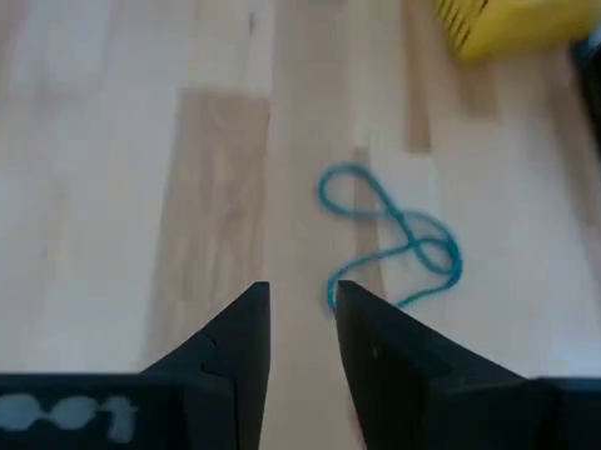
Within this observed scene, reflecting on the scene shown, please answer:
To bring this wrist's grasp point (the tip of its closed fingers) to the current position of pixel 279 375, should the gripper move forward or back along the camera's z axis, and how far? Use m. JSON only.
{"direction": "forward", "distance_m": 0.055}

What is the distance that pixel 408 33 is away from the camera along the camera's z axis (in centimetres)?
24.7

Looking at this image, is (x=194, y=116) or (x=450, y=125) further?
(x=450, y=125)

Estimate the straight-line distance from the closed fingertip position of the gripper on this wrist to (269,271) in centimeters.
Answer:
7.2

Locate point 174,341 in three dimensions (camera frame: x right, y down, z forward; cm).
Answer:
(-5.2, 4.8, 16.2)

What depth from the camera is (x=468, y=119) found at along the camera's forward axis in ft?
0.76

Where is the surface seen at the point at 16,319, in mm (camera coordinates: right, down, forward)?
(-114, 38, 153)

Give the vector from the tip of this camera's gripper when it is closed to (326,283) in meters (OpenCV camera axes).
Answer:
(0.009, 0.006, 0.073)

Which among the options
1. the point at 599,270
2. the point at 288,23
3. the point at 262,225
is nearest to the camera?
the point at 262,225

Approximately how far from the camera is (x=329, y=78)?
8.85 inches

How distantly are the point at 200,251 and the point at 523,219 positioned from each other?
0.16 meters

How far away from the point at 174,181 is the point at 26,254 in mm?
70

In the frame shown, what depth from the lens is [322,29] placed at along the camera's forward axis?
0.777 ft

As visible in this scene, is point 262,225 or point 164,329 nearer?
point 164,329

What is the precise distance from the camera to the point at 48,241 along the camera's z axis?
0.546 feet

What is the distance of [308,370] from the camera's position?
0.550 ft

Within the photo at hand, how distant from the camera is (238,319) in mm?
80

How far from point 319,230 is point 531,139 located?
0.14 meters

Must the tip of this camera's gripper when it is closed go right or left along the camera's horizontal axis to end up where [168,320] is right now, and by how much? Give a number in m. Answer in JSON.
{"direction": "left", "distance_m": 0.057}

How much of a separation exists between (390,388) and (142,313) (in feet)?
0.40

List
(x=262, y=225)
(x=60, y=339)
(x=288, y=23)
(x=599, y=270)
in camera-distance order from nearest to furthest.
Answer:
1. (x=60, y=339)
2. (x=262, y=225)
3. (x=599, y=270)
4. (x=288, y=23)

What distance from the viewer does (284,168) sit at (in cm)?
20.0

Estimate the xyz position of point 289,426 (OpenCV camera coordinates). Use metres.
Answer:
(-0.004, 0.080, 0.159)

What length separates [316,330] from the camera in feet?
0.57

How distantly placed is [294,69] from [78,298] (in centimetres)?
15.8

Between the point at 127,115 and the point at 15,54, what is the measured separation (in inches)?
2.68

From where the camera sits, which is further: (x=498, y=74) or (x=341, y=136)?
(x=498, y=74)
